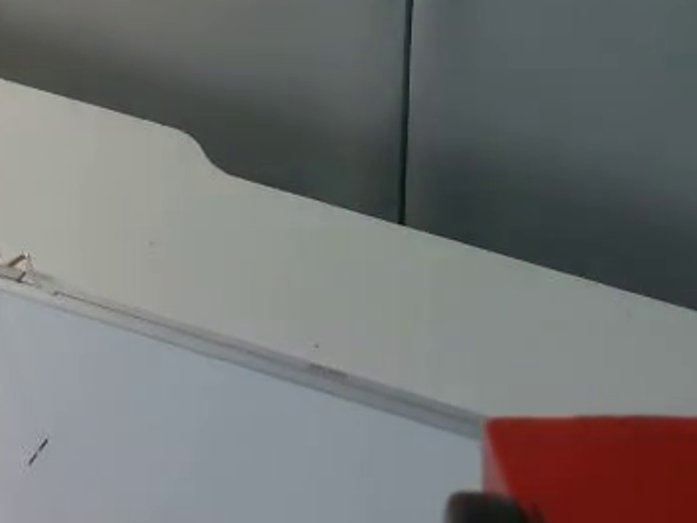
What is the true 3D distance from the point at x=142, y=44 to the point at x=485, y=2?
My estimate is 269 mm.
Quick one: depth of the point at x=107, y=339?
Somewhere near 673 mm.
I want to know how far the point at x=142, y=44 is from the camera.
Roughly 847 mm from the viewpoint.
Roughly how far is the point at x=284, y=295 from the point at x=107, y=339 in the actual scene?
It comes to 107 mm.
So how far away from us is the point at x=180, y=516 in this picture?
585 mm or so.
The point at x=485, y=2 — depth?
About 699 mm from the camera.
